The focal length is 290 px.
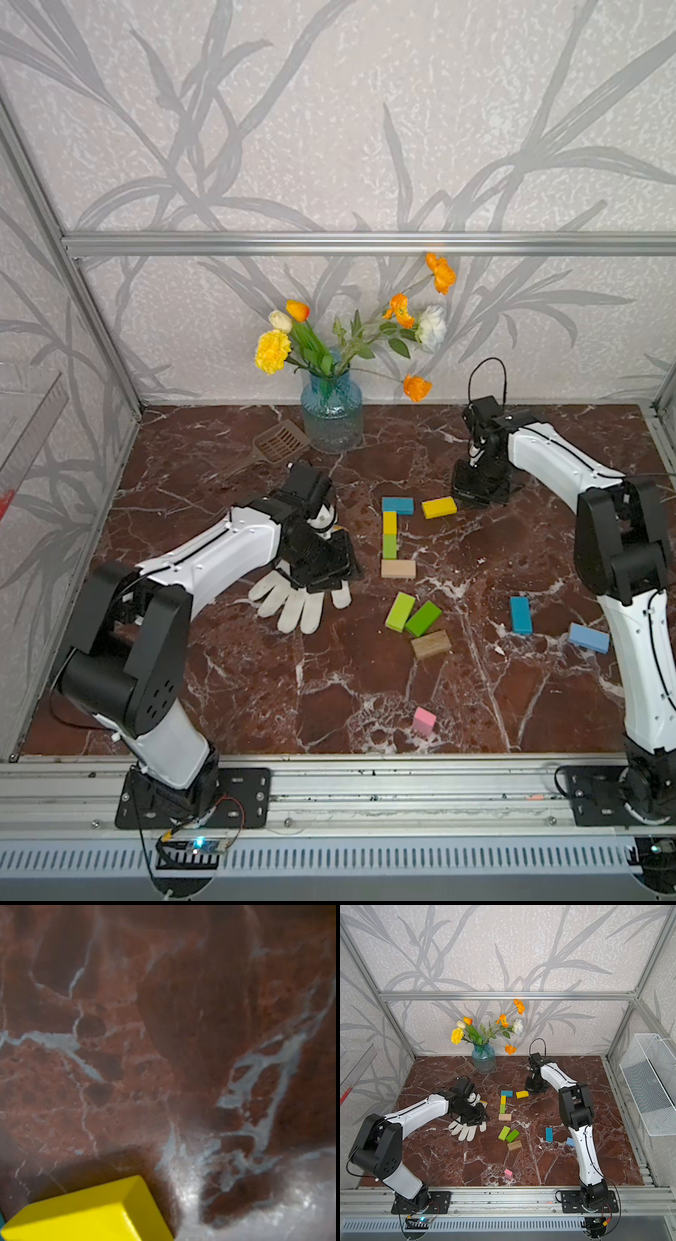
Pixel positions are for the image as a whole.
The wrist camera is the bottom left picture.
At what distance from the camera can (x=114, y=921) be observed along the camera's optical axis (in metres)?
0.08

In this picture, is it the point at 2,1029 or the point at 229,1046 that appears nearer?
the point at 229,1046

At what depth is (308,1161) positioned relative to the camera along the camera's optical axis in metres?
0.08

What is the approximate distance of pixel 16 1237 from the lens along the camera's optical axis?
111mm

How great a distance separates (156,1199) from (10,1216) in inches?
2.96

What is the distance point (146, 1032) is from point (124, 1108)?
2.6 centimetres

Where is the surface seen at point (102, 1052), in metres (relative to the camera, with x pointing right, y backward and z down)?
(-0.020, -0.093, -0.006)

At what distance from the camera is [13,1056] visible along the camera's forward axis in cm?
10.6

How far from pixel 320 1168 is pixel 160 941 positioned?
0.07 metres

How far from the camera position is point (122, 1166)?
4.10 inches

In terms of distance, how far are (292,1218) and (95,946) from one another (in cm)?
9.8

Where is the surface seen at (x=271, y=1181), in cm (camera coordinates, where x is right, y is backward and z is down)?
(3.3, -8.6, 3.2)

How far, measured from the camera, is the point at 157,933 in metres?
0.08

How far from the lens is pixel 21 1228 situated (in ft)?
0.36

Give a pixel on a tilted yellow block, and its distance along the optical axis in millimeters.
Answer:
(87, 1234), 98 millimeters

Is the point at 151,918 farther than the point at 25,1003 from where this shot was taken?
No

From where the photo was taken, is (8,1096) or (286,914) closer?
(286,914)

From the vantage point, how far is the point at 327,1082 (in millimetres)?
73
